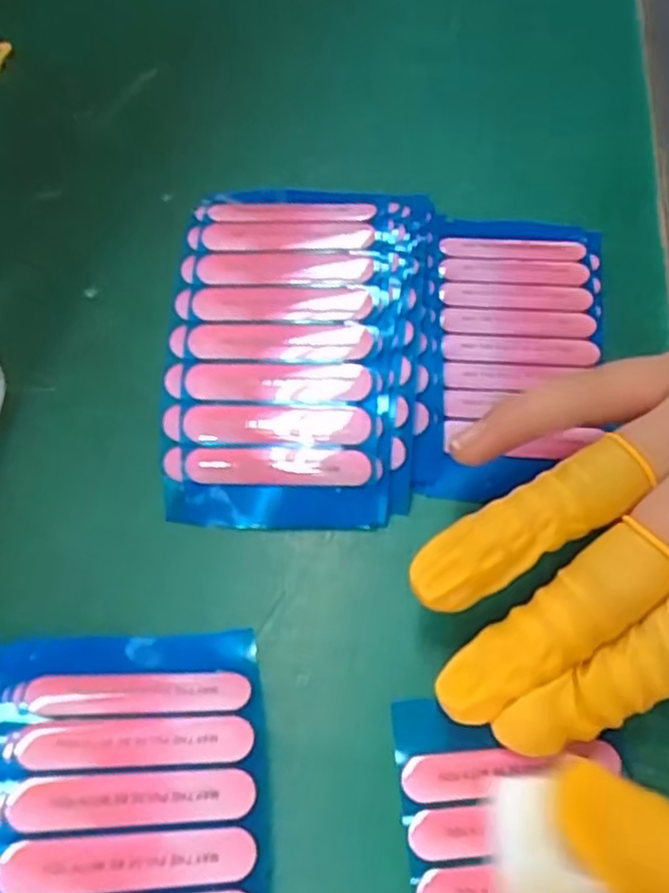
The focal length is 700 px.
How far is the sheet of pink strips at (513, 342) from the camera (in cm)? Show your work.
Edges: (495, 219), (480, 504)
Real size ≈ 9.4 cm
Size in the image = √((495 − 480)² + (504 − 219)²) = 285 px
Depth = focal length × real size ÷ size in the image = 700 × 9.4 ÷ 285 = 23.1 cm
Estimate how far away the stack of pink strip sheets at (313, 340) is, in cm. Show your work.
Edges: (296, 191), (296, 530)
Real size ≈ 9.9 cm
Size in the image = 530 − 191 = 339 px
Depth = focal length × real size ÷ size in the image = 700 × 9.9 ÷ 339 = 20.4 cm
